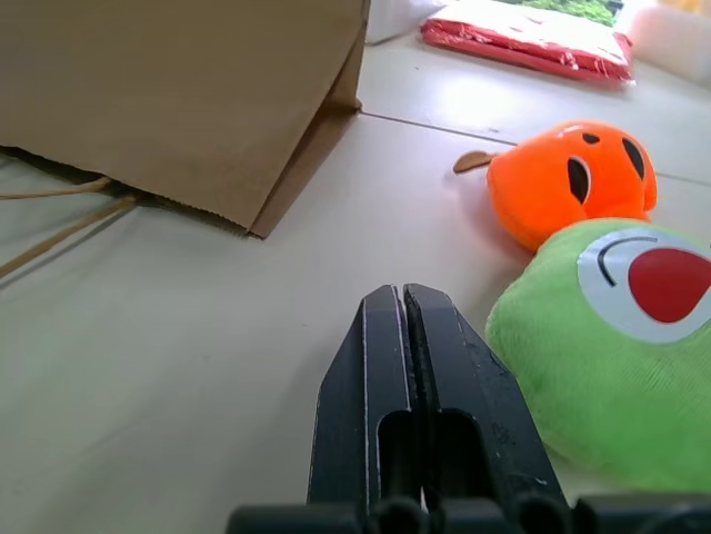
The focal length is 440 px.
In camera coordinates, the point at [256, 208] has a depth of 7.1 inches.
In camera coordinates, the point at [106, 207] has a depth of 6.8 inches.
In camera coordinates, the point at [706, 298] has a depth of 4.5 inches.
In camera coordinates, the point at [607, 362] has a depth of 4.4 inches.
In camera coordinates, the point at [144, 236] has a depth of 6.4 inches.
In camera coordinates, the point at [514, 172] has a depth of 7.3 inches.
